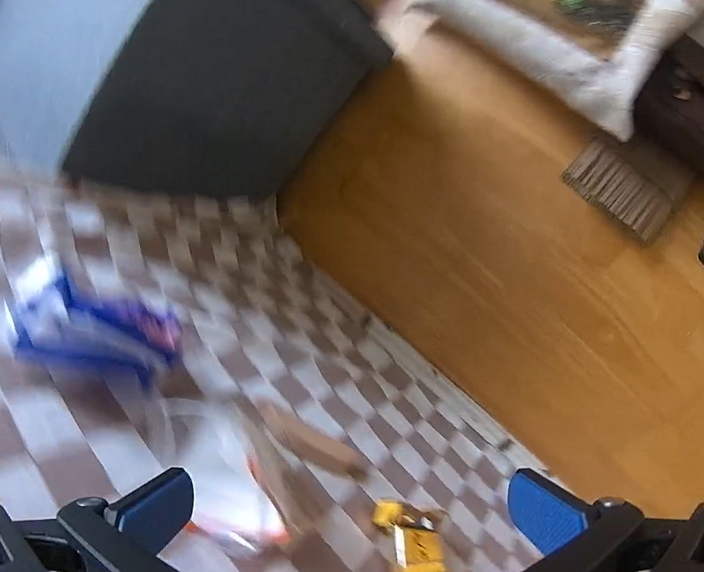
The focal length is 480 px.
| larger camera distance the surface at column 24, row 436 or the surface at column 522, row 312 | the surface at column 522, row 312 |
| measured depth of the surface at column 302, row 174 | 697 millimetres |
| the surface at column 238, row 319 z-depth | 457 millimetres |
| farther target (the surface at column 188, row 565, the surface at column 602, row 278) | the surface at column 602, row 278 |
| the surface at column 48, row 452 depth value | 199 millimetres |
